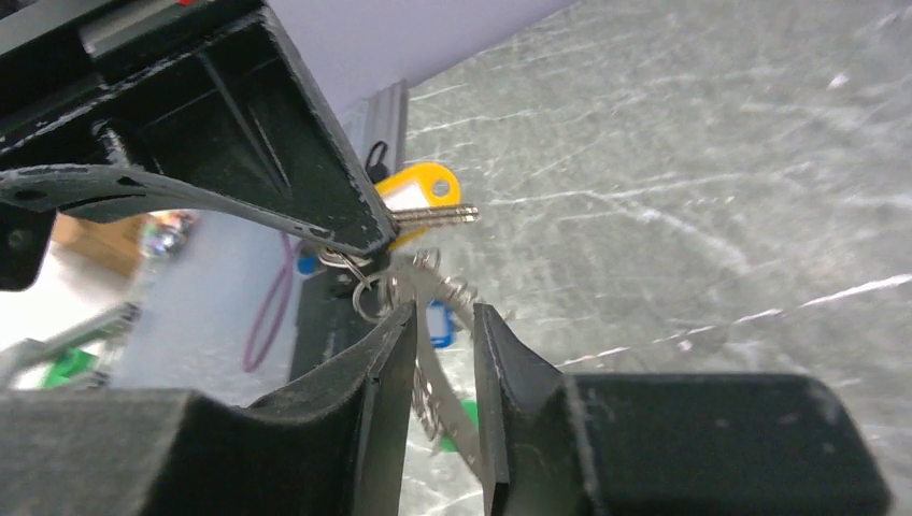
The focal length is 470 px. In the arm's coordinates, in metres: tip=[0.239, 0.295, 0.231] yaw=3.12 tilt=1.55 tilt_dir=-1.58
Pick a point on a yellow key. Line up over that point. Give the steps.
Yellow key: at (414, 197)
Going straight down, the gripper lands at: (615, 471)
Error right in the picture ≈ -0.001 m
Error up in the picture ≈ 0.034 m
Picture right, in the arm's axes = (cos(yaw), sin(yaw)) = (cos(3.12), sin(3.12)) = (-1.000, 0.022)
Picture up, in the arm's axes = (-sin(yaw), cos(yaw)) = (-0.022, -1.000)
Move = error right * picture right + error up * picture up = -0.001 * (-1.000, 0.022) + 0.034 * (-0.022, -1.000) = (0.000, -0.034) m
Goal = tip + move = (0.239, 0.295) + (0.000, -0.034) = (0.239, 0.261) m
Length of the move = sqrt(0.000^2 + (-0.034)^2) = 0.034 m
Lined up before moving (within 0.02 m)? 0.034 >= 0.02, so no
